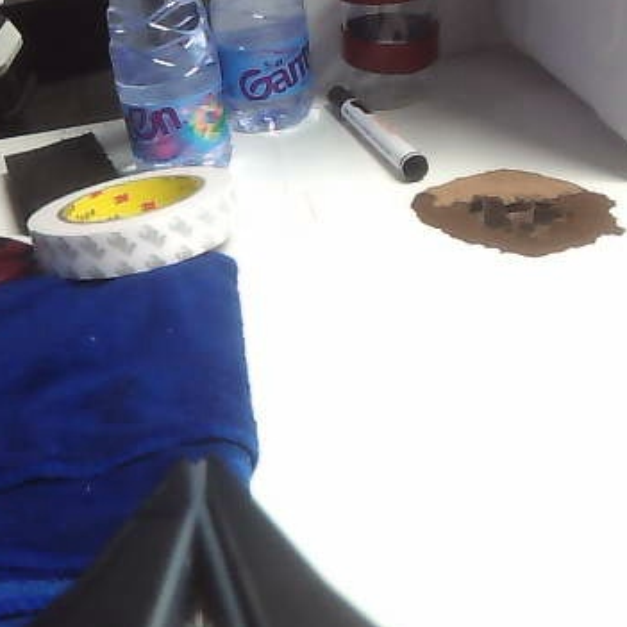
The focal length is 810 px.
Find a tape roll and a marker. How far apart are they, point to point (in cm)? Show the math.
Tape roll: pixel (138, 222), depth ≈ 41.6 cm
Marker: pixel (408, 163), depth ≈ 48.7 cm
Difference in the image plane ≈ 16.2 cm
Depth difference = 48.7 - 41.6 = 7.1 cm
Distance = sqrt(difference in the image plane^2 + depth difference^2) = sqrt(16.2^2 + 7.1^2) = 17.7 cm
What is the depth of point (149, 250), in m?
0.418
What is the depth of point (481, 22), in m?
0.637
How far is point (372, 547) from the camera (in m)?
0.283
